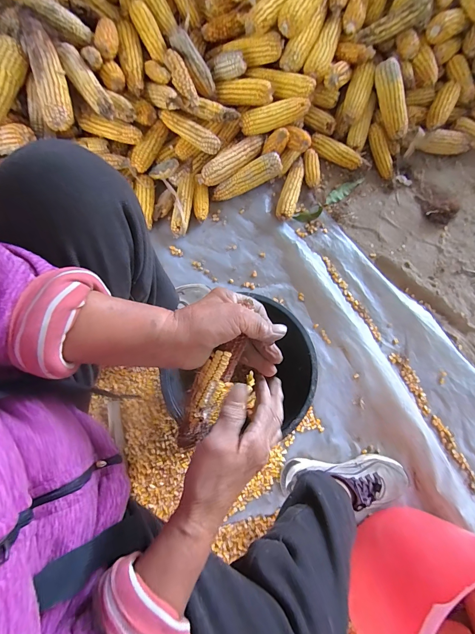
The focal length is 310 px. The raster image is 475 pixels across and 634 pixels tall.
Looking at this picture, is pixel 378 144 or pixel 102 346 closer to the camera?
pixel 102 346

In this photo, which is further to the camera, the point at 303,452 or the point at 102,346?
the point at 303,452

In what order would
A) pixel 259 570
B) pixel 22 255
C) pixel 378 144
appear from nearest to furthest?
pixel 22 255 < pixel 259 570 < pixel 378 144

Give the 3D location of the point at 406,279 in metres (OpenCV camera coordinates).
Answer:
(0.365, -0.080, 0.658)

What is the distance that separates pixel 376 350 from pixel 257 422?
1.425 feet

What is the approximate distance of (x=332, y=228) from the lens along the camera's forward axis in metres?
0.684

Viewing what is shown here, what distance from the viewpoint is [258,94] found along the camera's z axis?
60.9 centimetres

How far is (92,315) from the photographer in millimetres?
247

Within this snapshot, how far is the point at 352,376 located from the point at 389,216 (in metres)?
0.363

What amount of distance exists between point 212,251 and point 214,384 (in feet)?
1.442

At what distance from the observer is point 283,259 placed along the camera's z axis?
677 millimetres

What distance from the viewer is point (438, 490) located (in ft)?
1.861

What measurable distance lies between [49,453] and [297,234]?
1.963 feet

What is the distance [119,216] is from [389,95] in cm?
63.1

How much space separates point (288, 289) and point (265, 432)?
1.420 ft

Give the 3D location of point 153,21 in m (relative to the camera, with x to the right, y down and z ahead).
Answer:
(-0.157, -0.553, 0.585)

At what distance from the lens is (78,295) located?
0.239 meters

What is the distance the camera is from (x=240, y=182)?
0.661 m

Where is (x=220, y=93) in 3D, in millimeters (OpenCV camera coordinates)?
(-34, -451, 629)

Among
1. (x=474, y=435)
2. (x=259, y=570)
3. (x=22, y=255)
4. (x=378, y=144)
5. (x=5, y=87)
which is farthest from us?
(x=378, y=144)

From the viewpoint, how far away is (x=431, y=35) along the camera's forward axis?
1.888 ft

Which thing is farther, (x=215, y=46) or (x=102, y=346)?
(x=215, y=46)

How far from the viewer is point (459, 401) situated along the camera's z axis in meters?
0.606
